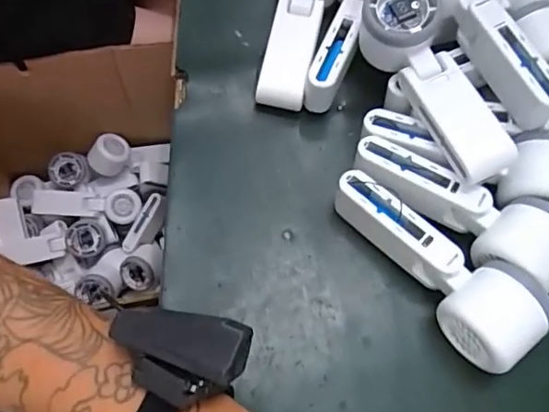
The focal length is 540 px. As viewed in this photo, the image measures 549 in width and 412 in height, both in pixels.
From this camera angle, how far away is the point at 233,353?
272 millimetres

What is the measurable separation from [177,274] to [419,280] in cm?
17.8

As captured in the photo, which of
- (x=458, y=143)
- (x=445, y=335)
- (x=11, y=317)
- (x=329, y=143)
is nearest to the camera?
(x=11, y=317)

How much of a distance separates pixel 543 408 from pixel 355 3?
0.337m

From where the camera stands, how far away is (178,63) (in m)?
0.463

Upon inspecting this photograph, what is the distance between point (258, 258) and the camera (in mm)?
407

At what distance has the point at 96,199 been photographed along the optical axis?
0.860 m

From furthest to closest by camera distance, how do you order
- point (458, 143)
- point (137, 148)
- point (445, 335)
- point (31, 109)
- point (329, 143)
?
point (137, 148) → point (31, 109) → point (329, 143) → point (458, 143) → point (445, 335)

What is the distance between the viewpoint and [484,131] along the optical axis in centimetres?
40.7

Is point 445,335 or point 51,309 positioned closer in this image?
point 51,309

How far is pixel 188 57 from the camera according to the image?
0.467 m

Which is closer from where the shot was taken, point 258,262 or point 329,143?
point 258,262

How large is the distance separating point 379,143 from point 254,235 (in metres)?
0.119

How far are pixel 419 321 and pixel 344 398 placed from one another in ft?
0.255

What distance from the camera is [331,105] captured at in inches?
18.03

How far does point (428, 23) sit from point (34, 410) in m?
0.362

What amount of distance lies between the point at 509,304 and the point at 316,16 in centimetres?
27.7

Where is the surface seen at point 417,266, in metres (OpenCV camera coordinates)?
(0.105, 0.044, 0.390)

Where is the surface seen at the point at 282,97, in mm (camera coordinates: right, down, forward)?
(7, -91, 446)

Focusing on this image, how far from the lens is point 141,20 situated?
0.773 metres

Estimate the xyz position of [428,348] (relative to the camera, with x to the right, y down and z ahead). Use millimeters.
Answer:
(109, 101, 379)

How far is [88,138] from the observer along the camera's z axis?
86.6 cm

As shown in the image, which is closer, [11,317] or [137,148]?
[11,317]
